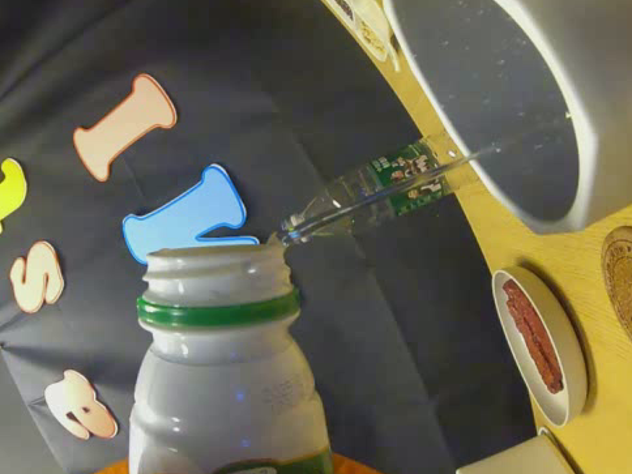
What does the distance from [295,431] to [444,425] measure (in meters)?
0.769

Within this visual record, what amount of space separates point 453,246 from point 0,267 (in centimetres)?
119.1

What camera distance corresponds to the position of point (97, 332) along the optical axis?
0.929 m

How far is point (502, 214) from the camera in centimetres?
36.9

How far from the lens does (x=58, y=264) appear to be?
37.55 inches

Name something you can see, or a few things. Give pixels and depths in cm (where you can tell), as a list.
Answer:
- white cup [569,60]
- small card [354,0]: 39.2 cm
- small white bottle [230,452]: 8.0 cm
- small white dish [543,349]: 32.2 cm

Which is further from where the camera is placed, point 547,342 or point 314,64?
point 314,64

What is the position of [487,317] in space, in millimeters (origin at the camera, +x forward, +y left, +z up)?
(716, -313, -155)

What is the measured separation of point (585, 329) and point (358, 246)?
54.0cm

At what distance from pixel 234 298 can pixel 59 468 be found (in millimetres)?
1524

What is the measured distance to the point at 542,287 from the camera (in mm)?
291

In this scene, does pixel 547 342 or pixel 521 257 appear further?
pixel 521 257

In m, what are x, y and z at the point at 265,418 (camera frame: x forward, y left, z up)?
(0.085, 0.010, -0.045)

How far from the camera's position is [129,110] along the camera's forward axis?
883 millimetres

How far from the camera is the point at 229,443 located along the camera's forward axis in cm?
8.1

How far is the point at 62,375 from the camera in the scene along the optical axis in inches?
38.13

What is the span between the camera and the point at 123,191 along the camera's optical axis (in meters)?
0.901
